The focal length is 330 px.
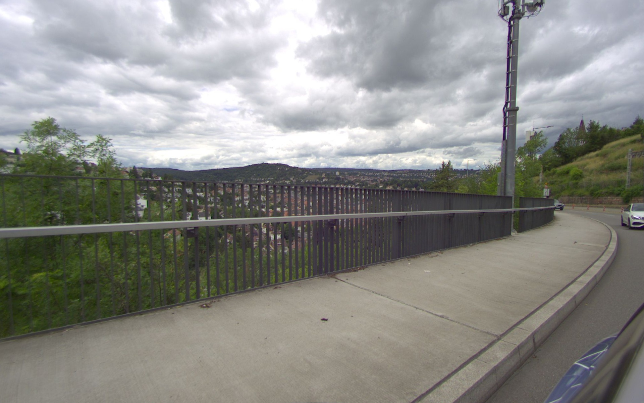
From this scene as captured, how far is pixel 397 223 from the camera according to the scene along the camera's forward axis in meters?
6.35

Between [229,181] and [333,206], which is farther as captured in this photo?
[333,206]

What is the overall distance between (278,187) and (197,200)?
41.3 inches

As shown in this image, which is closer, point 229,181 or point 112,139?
point 229,181

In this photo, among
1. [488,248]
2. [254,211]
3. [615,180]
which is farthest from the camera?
[615,180]

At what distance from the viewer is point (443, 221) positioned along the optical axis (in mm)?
7563

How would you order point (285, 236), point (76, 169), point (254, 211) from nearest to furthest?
point (254, 211) → point (285, 236) → point (76, 169)

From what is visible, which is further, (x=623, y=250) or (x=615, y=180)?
(x=615, y=180)

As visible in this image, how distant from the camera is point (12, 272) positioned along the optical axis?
5997mm

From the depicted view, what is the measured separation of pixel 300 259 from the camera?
58.5ft

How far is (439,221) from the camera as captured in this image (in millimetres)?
7404

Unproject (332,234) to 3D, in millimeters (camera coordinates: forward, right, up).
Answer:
(5152, 237, -543)

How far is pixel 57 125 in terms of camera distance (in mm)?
6077

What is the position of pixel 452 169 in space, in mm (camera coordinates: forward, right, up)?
(68455, 27721, 5532)

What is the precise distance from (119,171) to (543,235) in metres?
12.7

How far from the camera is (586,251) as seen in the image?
834 centimetres

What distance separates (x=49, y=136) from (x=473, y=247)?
9476 millimetres

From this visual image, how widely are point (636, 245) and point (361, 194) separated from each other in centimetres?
1151

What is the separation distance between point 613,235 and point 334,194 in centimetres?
1322

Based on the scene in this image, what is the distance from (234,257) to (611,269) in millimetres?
34717

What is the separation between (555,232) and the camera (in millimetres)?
12504

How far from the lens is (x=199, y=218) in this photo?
3657 mm

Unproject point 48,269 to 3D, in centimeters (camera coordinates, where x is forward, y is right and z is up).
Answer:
(610, -495, -126)
